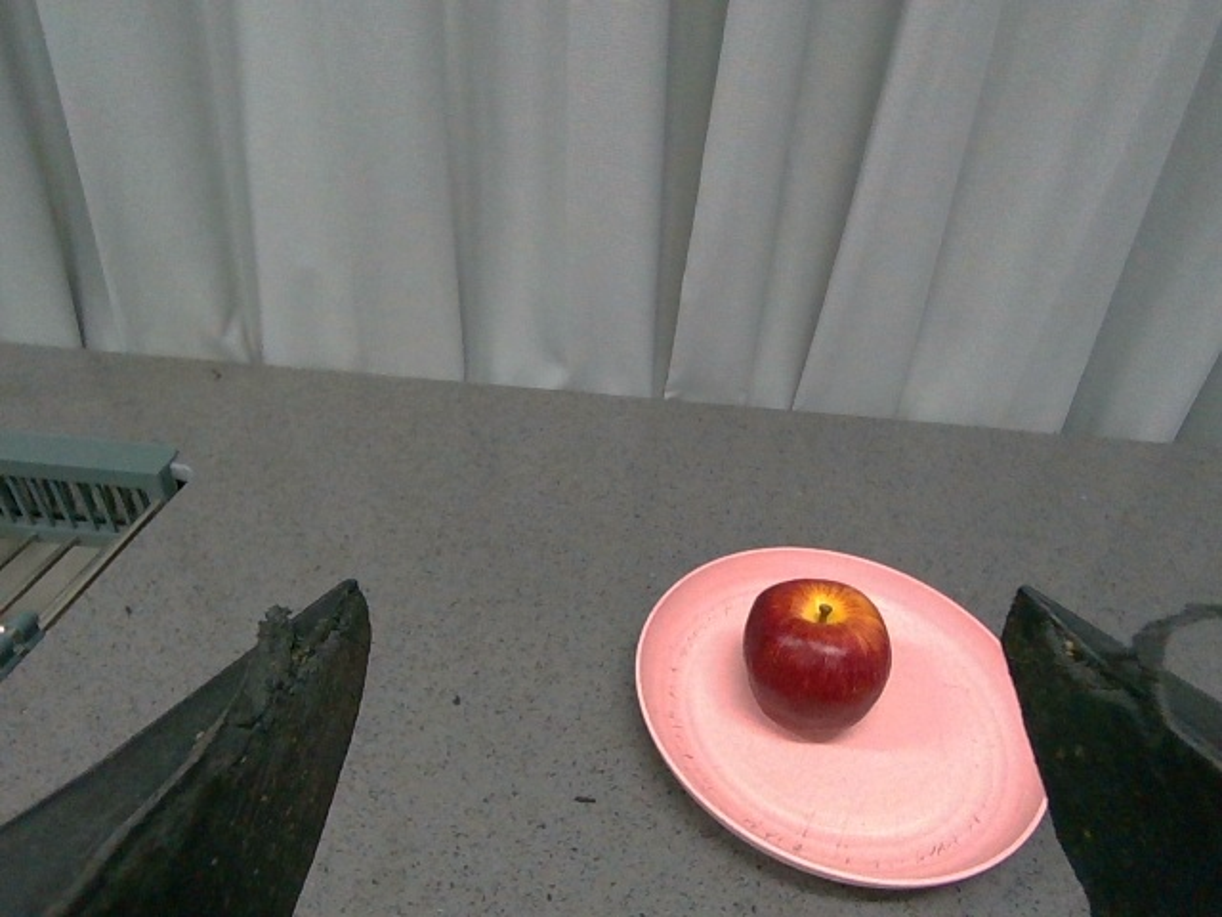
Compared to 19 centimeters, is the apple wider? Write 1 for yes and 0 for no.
0

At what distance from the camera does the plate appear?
40.0 centimeters.

